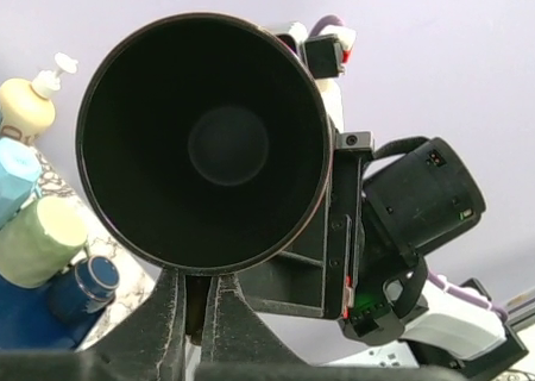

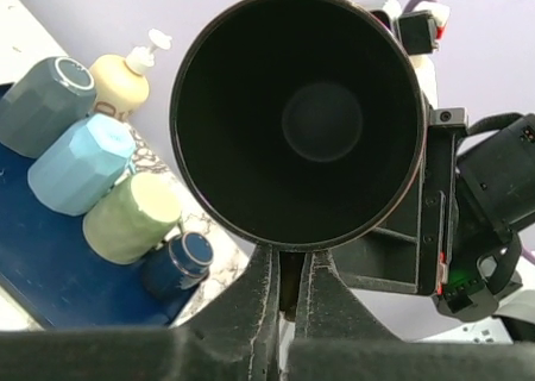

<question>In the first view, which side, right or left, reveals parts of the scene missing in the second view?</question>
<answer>right</answer>
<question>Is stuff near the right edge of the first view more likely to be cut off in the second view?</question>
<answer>yes</answer>
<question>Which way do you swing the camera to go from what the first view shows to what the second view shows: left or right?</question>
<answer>left</answer>
